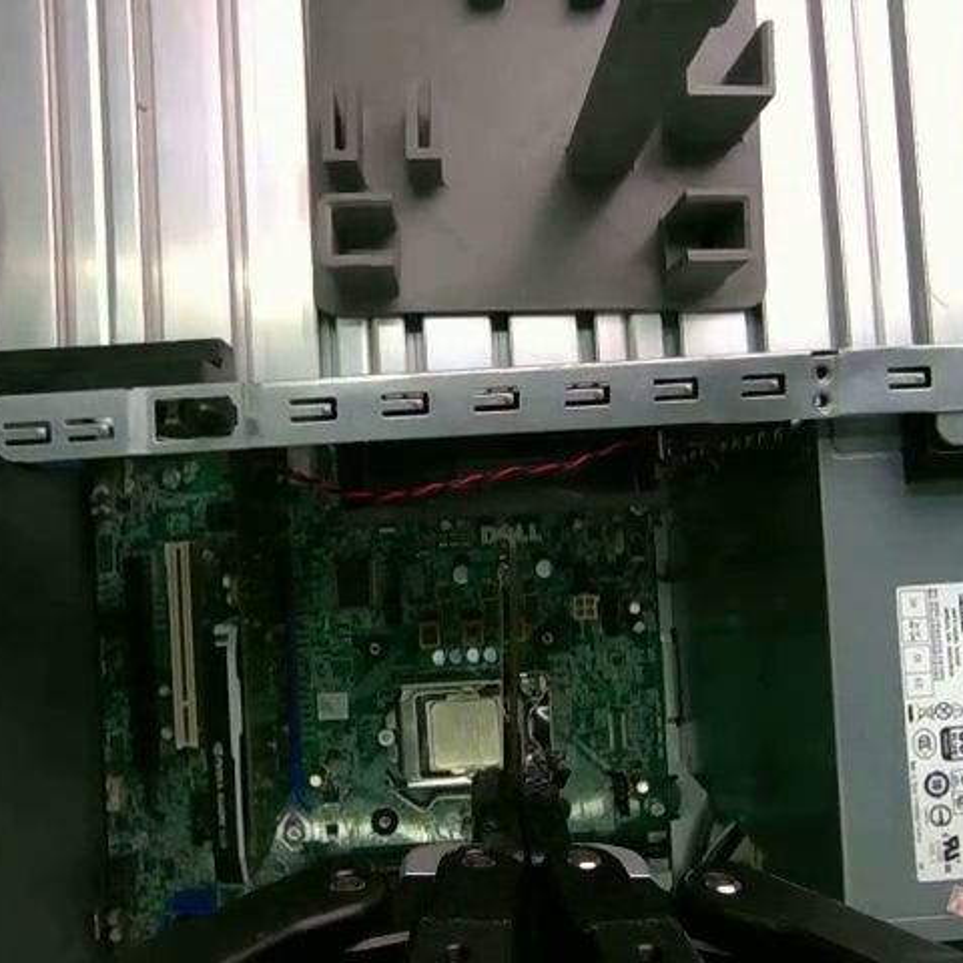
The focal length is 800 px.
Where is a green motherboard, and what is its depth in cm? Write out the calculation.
Position in the image: (376, 687)
Opposite edges: (104, 703), (665, 670)
Size in the image = √((665 − 104)² + (703 − 670)²) = 562 px
Actual size ≈ 24.4 cm
Distance from the camera = focal length × actual size ÷ size in the image = 800 × 24.4 ÷ 562 = 34.7 cm
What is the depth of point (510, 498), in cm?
35.1
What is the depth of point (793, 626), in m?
0.230
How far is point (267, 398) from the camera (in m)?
0.190
